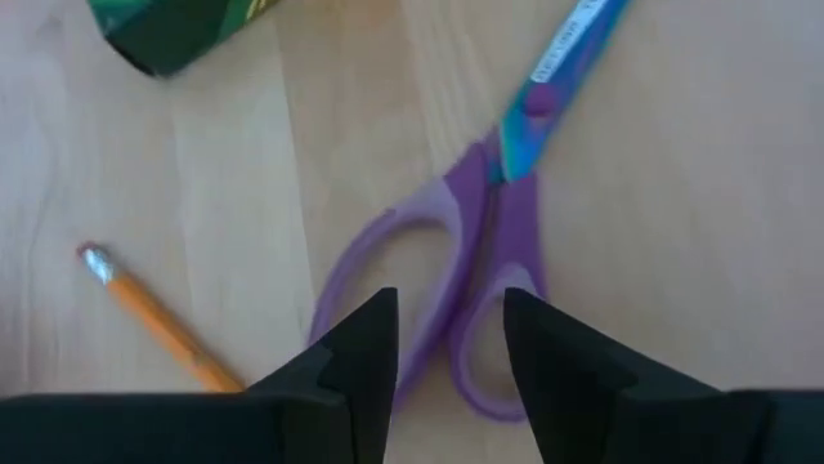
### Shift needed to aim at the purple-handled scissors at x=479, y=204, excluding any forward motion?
Right by 0.4 in / up by 0.8 in.

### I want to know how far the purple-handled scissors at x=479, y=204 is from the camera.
4.9 in.

